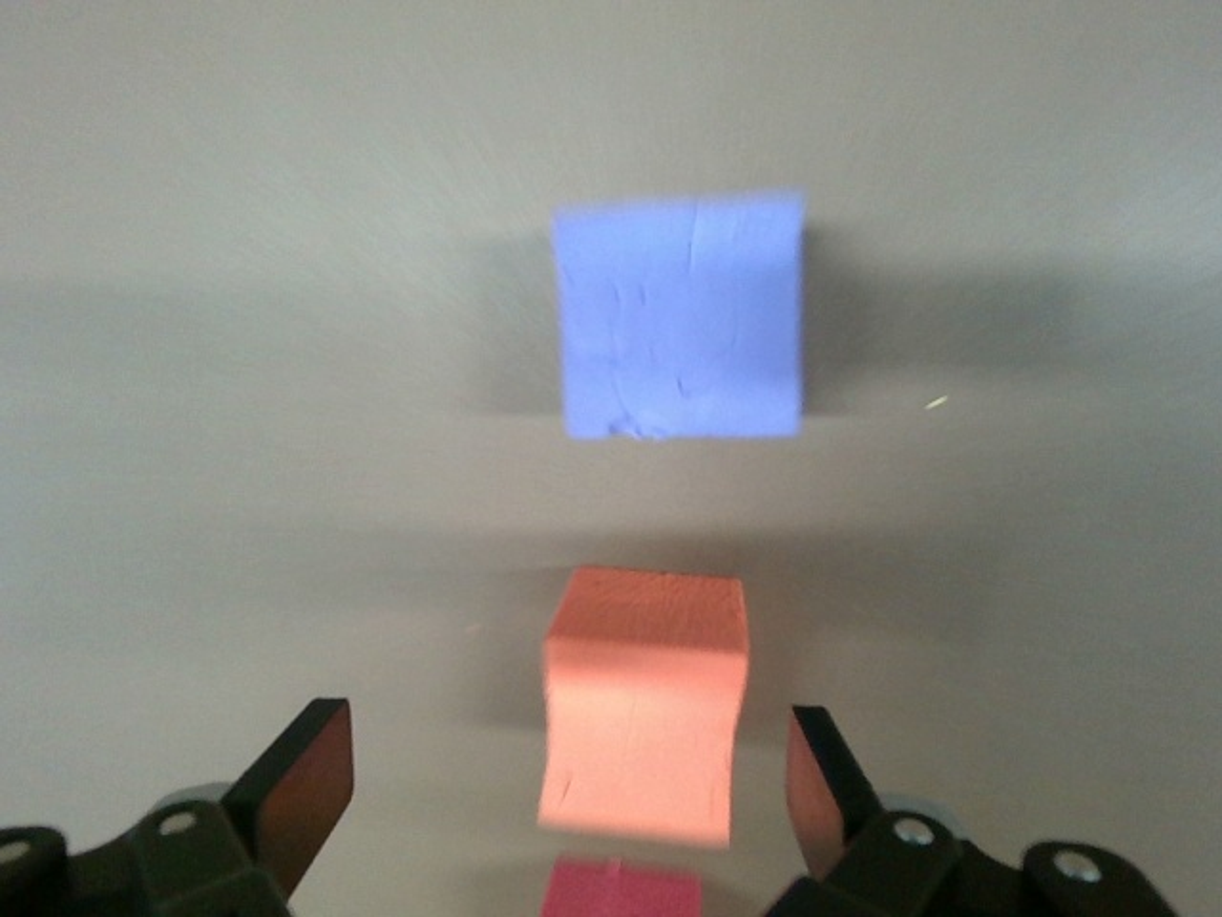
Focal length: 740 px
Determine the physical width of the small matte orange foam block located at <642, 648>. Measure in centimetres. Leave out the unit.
5.5
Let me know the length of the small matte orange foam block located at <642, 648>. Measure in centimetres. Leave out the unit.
8.3
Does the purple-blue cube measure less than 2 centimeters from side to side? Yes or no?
no
